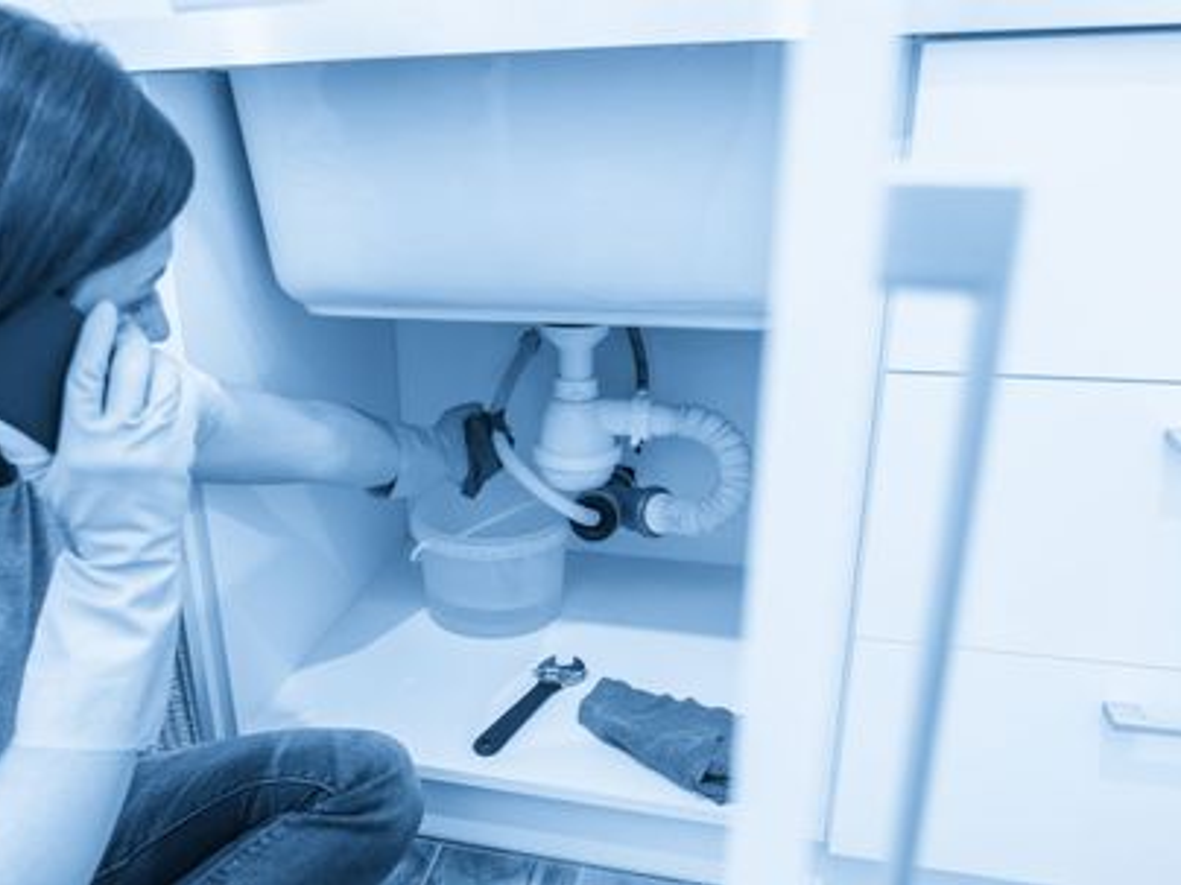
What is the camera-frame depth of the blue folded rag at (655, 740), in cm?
98.1
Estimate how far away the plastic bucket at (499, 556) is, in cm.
119.7
